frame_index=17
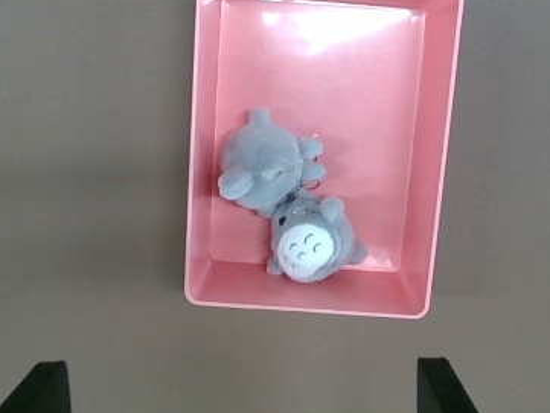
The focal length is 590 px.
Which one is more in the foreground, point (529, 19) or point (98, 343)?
point (529, 19)

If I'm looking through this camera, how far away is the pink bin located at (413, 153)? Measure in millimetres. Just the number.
643

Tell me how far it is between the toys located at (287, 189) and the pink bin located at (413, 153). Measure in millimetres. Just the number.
149

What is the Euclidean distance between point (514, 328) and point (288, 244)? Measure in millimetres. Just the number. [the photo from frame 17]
296

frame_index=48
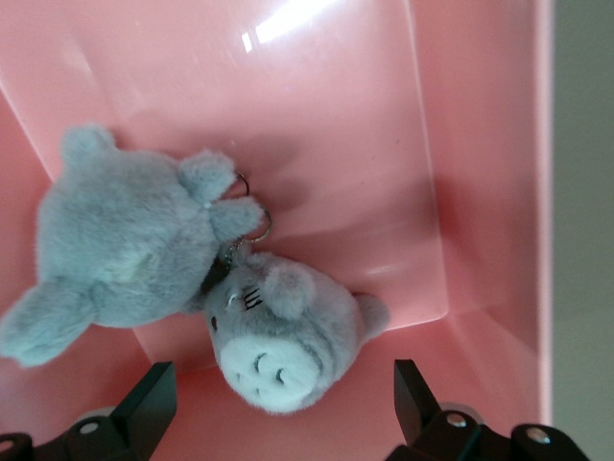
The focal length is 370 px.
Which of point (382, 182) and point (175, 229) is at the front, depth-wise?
point (175, 229)

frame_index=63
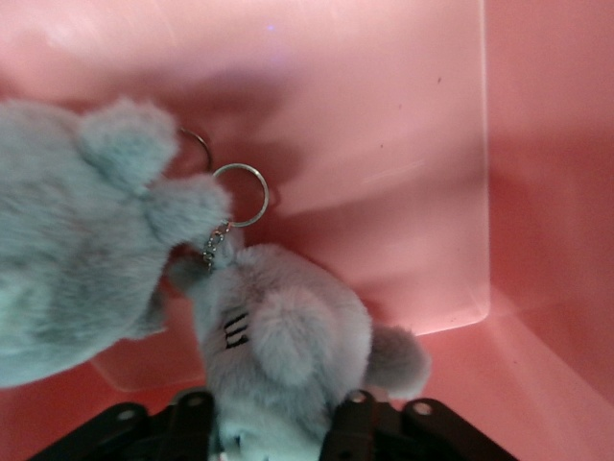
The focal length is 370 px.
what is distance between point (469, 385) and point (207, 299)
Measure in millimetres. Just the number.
128

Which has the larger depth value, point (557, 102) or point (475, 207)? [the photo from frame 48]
point (557, 102)

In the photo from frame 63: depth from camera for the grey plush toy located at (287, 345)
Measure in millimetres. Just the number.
114

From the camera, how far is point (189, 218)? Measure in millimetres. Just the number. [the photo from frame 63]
120

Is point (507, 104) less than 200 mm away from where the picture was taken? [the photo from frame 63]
Yes.

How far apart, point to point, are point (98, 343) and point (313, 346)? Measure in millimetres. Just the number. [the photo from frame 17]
254

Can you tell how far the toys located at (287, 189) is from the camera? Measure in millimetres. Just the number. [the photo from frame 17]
610

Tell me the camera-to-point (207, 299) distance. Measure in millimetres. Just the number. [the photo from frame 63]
140

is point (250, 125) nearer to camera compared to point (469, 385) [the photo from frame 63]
Yes.

